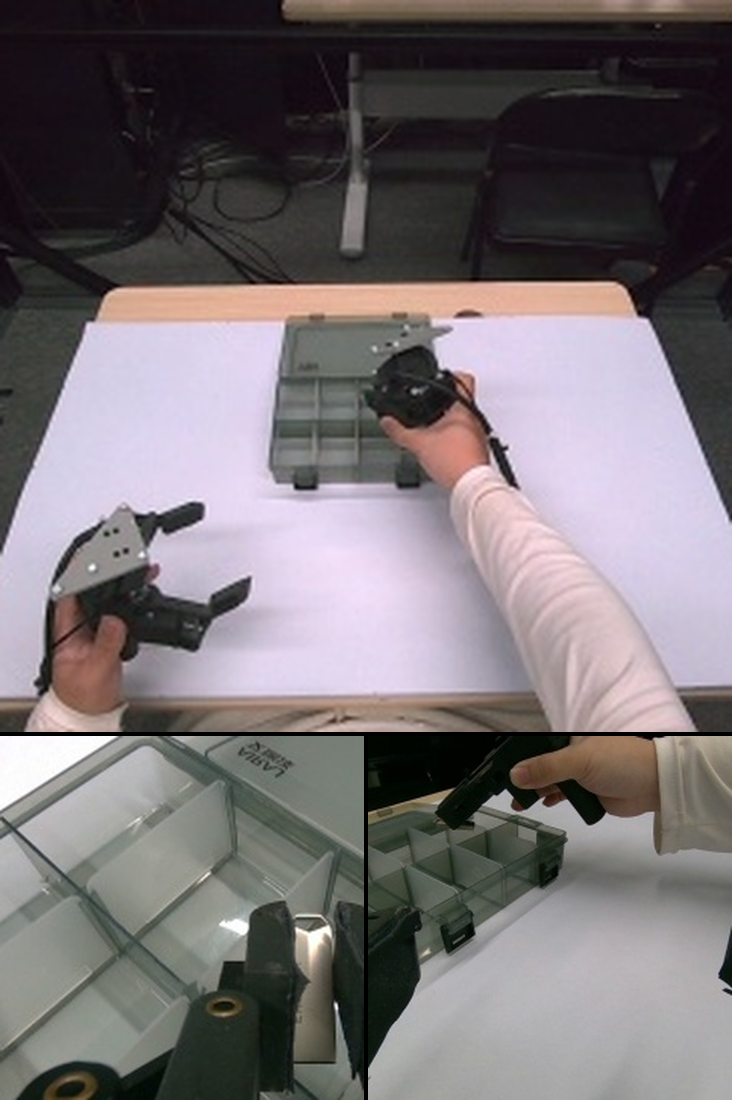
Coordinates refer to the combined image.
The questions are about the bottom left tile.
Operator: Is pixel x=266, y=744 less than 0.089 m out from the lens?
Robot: No
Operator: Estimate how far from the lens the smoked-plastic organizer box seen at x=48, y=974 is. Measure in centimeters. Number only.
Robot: 15.4
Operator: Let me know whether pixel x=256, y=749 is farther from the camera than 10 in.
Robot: No
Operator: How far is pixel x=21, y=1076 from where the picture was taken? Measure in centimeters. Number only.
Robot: 15.8
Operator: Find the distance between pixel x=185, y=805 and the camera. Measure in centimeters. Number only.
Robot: 15.0
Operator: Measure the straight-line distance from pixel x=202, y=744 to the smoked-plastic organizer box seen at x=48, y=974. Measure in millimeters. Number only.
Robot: 117
